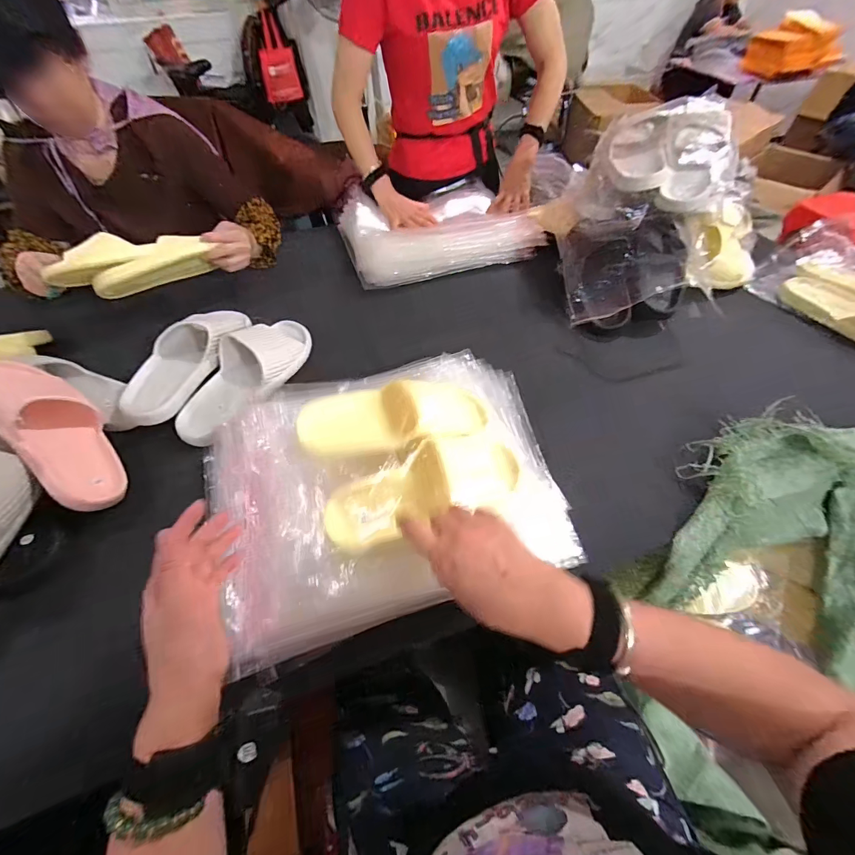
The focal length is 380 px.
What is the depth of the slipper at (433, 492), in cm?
45.0
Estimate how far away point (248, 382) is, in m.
0.59
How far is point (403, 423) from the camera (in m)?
0.48
